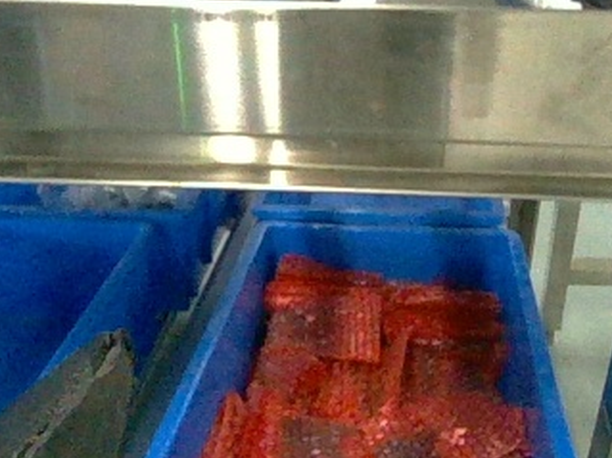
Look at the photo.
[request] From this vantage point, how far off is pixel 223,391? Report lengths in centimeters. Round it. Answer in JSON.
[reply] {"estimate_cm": 81}
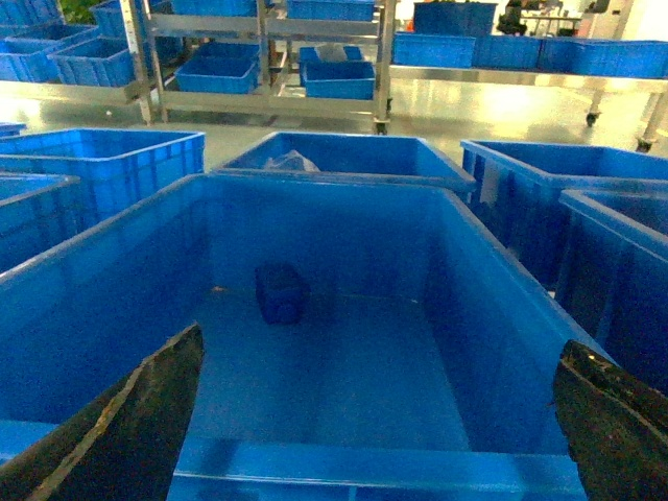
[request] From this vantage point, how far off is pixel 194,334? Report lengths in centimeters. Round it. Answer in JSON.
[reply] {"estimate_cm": 10}
